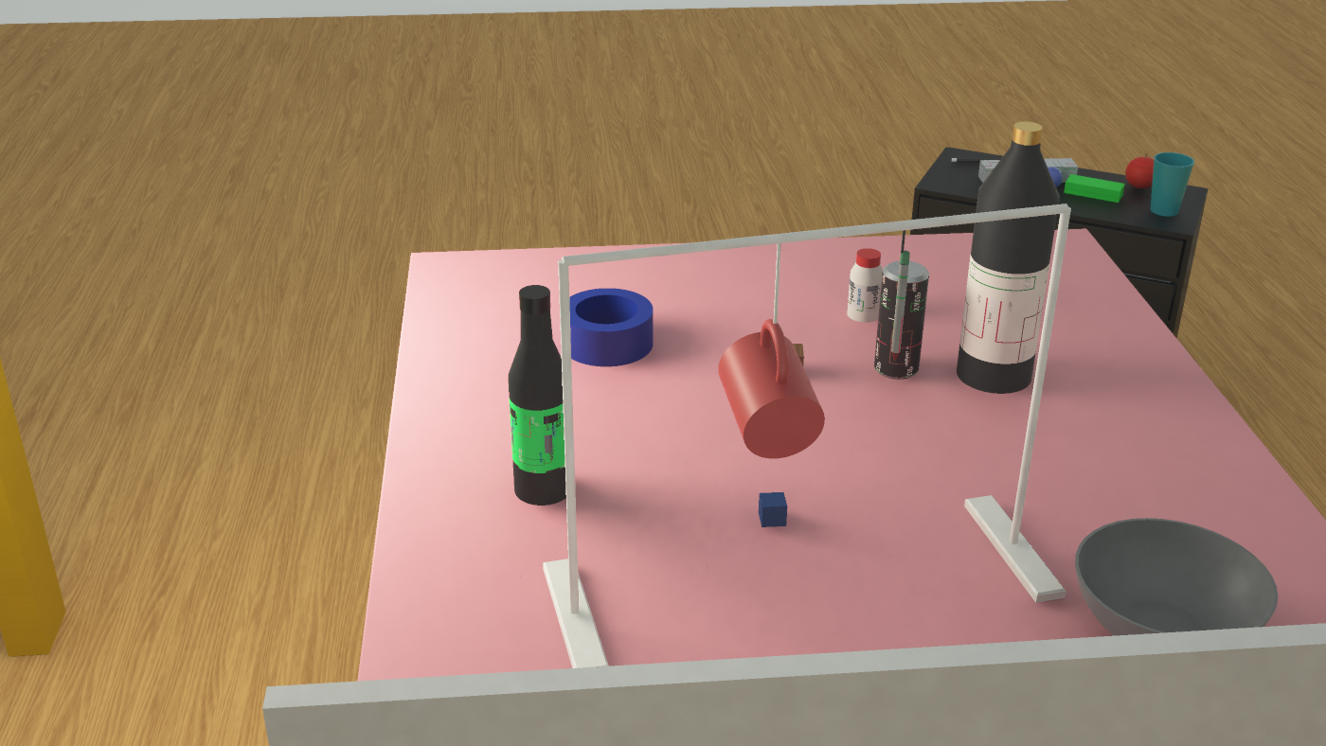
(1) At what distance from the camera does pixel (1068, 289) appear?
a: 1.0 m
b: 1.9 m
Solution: b
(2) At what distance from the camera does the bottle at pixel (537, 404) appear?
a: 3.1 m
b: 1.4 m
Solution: b
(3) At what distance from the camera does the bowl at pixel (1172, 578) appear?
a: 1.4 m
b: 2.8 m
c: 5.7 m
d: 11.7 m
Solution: a
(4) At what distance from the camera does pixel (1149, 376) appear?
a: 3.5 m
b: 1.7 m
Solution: b
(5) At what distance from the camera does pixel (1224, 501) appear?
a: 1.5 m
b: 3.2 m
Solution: a
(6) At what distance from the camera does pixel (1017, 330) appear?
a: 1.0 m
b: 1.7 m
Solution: b
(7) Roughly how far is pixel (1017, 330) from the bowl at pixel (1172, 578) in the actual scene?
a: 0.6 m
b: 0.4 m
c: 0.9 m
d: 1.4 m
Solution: b
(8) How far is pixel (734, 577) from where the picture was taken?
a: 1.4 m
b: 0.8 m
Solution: a
